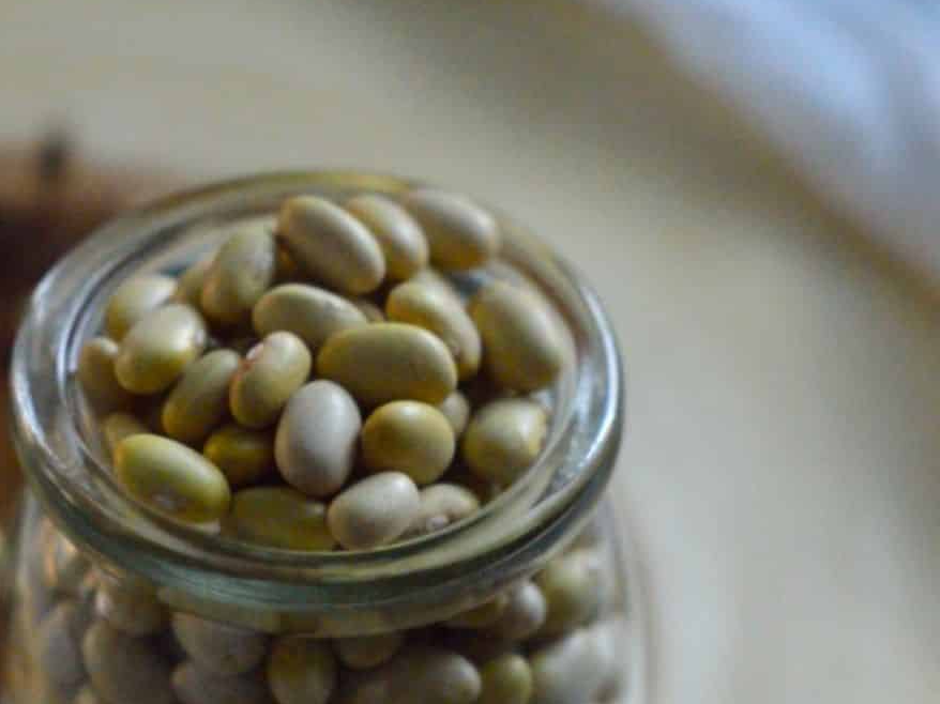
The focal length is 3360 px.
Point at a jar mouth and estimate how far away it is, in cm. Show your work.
Location: (302, 571)
Edge pixels: (12, 380), (604, 484)
Size in the image = √((604 - 12)² + (484 - 380)²) = 601 px
Real size ≈ 5.7 cm
Distance from the camera = focal length × real size / size in the image = 3360 × 5.7 / 601 = 31.9 cm
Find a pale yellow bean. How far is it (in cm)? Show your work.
Location: (389, 363)
Edge pixels: (319, 354), (455, 372)
Size in the image = √((455 - 319)² + (372 - 354)²) = 137 px
Real size ≈ 1.3 cm
Distance from the camera = focal length × real size / size in the image = 3360 × 1.3 / 137 = 31.9 cm
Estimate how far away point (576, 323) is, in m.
0.34
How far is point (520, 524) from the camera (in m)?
0.32
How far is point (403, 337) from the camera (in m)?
0.32
